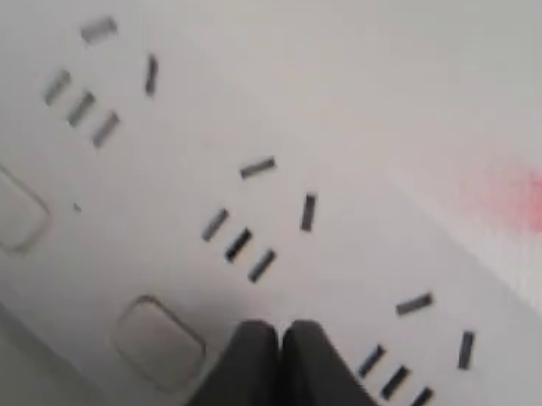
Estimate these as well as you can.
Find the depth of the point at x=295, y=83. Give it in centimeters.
around 18 cm
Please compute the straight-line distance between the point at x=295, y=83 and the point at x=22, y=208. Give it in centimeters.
around 7 cm
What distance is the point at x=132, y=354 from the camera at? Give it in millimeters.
around 155 mm
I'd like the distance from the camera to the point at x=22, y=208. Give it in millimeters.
around 157 mm
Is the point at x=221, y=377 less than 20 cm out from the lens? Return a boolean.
true
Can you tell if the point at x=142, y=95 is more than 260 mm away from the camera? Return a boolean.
false
